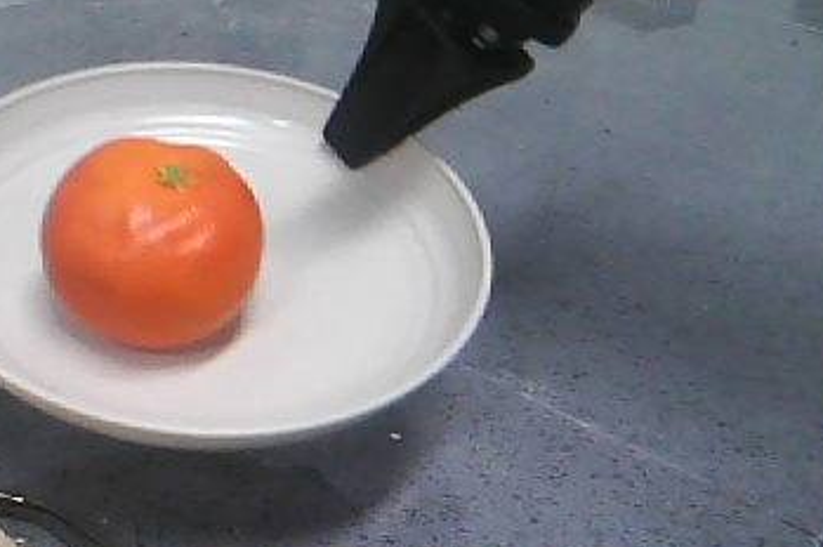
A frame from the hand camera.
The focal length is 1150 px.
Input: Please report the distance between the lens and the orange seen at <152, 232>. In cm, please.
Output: Close to 35.8 centimeters.
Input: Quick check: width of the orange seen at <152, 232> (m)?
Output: The orange seen at <152, 232>: about 0.071 meters.
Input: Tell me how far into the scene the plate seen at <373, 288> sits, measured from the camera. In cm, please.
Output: Maybe 41.8 centimeters.
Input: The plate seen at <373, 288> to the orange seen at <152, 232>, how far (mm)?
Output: I'd say 97 millimeters.
